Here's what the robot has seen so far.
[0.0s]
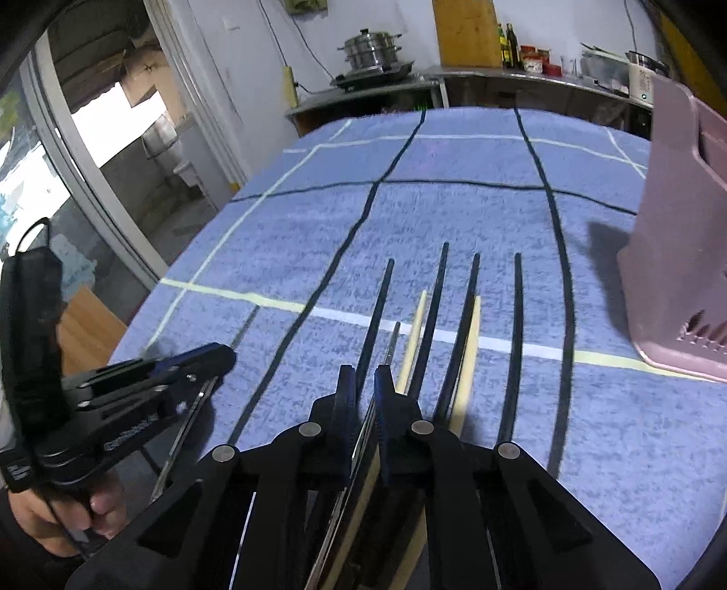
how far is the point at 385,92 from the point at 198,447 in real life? Roughly 1229 millimeters in a straight line.
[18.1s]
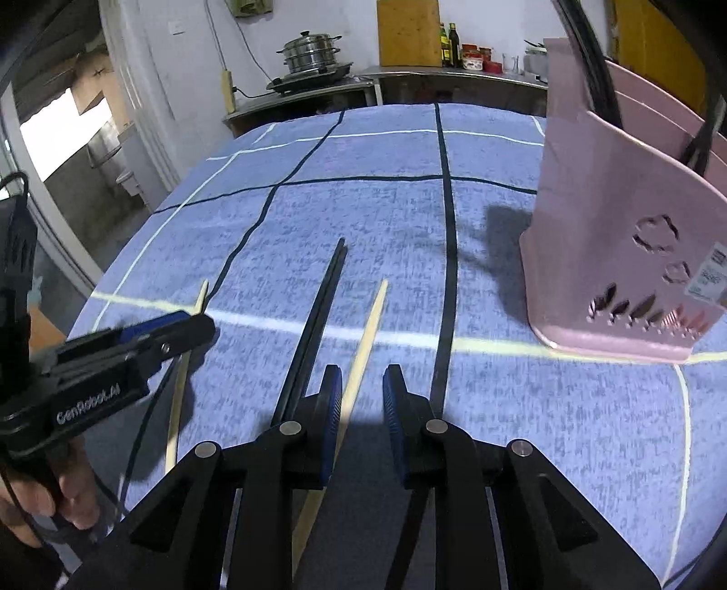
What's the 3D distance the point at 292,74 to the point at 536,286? Around 1342 millimeters, point to point.
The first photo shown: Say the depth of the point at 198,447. Estimated at 139 millimeters.
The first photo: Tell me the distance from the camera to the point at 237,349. Roughly 180 millimeters from the viewpoint.
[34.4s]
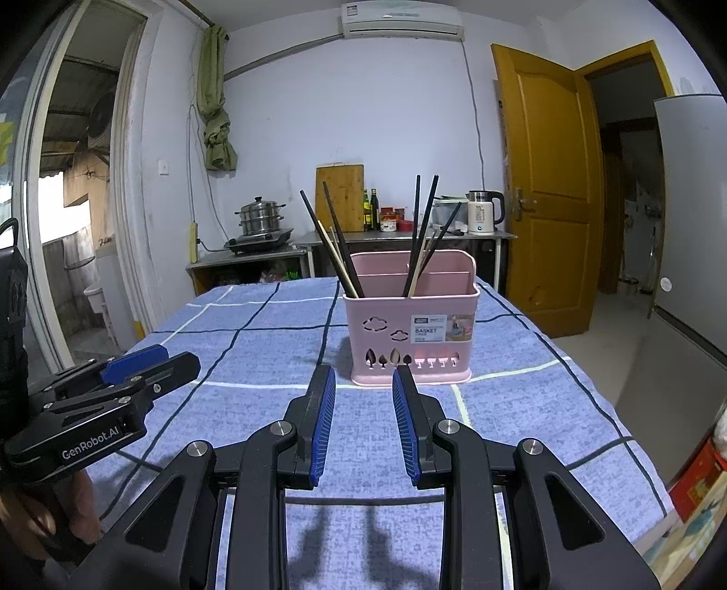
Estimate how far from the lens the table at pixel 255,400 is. 300 millimeters from the camera.
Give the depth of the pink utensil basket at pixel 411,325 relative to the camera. Roughly 290 millimeters from the viewpoint.
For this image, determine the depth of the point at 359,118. Maybe 1513 millimeters.
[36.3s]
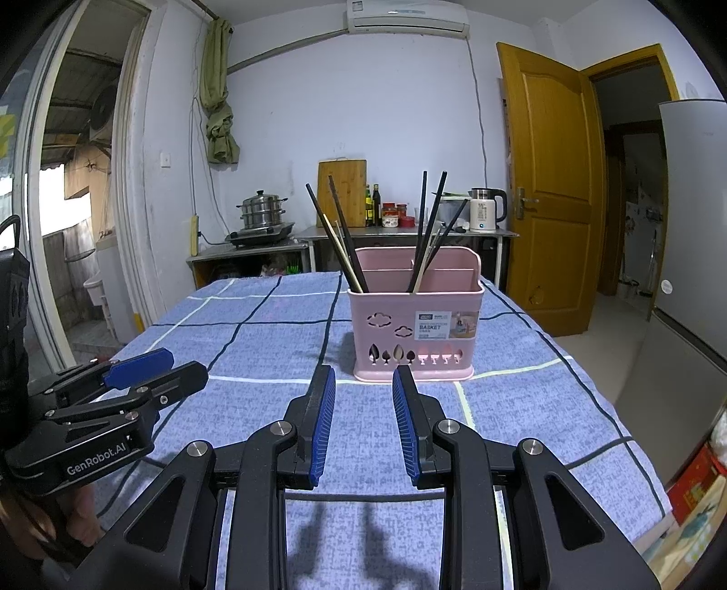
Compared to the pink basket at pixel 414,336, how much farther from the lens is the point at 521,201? 1011 millimeters more distance.
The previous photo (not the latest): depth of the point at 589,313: The depth is 1565 millimeters.
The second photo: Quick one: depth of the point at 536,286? Its depth is about 131 millimeters.
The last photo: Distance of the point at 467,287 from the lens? It's roughly 316 millimeters from the lens.
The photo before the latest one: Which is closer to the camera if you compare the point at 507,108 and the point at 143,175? That would be the point at 143,175.
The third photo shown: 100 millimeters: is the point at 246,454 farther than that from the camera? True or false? false
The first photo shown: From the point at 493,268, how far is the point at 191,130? Around 1903 millimeters.
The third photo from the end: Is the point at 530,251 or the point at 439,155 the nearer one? The point at 530,251 is closer to the camera.
